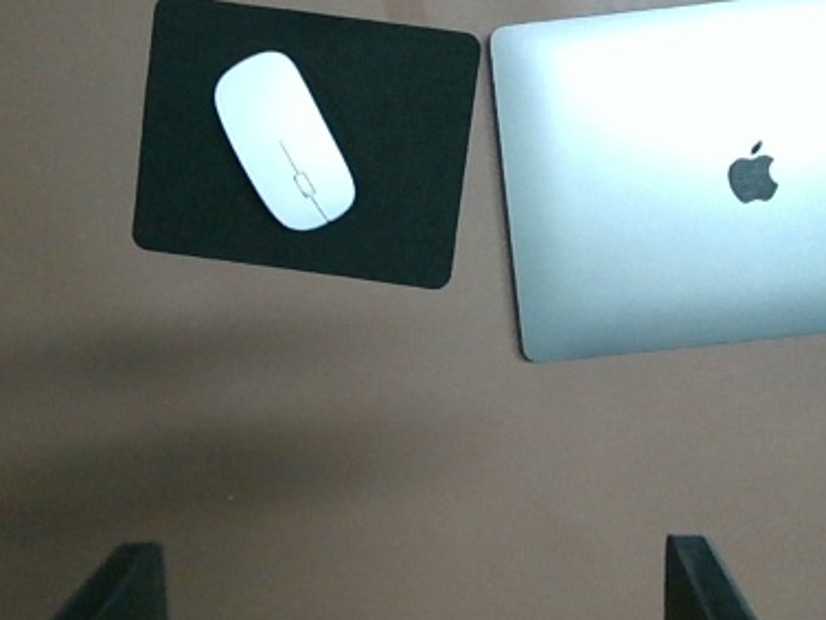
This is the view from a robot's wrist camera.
Q: How much reach is still needed along the approach axis to get level with the white mouse?
(1) 194 millimeters
(2) 357 millimeters
(3) 106 millimeters
A: (2) 357 millimeters
Q: As the gripper's camera sees it, which way, up or down, to aim at the white mouse?
(1) up
(2) down
A: (1) up
Q: I'm aiming for the white mouse: left or right from here?
(1) right
(2) left
A: (2) left
